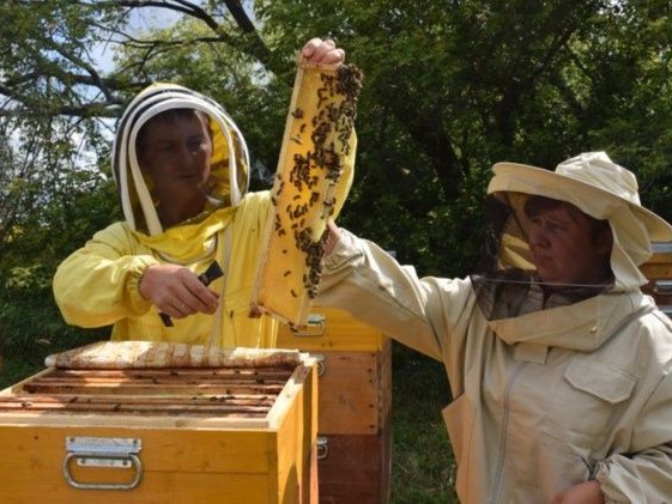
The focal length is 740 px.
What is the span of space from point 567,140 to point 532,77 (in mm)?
544

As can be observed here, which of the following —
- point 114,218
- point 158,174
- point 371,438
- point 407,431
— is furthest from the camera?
point 114,218

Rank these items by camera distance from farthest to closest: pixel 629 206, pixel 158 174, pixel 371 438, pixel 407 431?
pixel 407 431, pixel 371 438, pixel 158 174, pixel 629 206

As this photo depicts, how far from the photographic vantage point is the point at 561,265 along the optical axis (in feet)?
5.21

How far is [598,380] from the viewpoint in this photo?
150cm

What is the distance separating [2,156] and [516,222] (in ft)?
19.4

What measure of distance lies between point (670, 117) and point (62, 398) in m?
4.18

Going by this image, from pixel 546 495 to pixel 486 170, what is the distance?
4.39 metres

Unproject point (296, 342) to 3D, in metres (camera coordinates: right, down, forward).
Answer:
(-0.19, 0.44, 3.57)

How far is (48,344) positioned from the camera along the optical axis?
258 inches

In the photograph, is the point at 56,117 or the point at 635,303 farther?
the point at 56,117

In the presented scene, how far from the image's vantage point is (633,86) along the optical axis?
5.33 metres

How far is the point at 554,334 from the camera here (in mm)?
1562

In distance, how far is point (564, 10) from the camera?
16.7 feet

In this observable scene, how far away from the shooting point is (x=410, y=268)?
5.83 feet

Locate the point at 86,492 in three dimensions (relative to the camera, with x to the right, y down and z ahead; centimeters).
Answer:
(-41, 40, 125)

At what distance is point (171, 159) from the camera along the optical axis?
1.94 metres

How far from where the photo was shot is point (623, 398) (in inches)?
58.1

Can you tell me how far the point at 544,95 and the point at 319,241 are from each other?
4267 millimetres

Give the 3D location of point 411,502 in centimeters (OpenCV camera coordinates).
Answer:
(40, 132, 386)

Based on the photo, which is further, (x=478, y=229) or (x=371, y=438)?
(x=478, y=229)

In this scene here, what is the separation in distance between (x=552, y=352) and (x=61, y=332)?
18.7 ft

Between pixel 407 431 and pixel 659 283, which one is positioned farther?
pixel 407 431
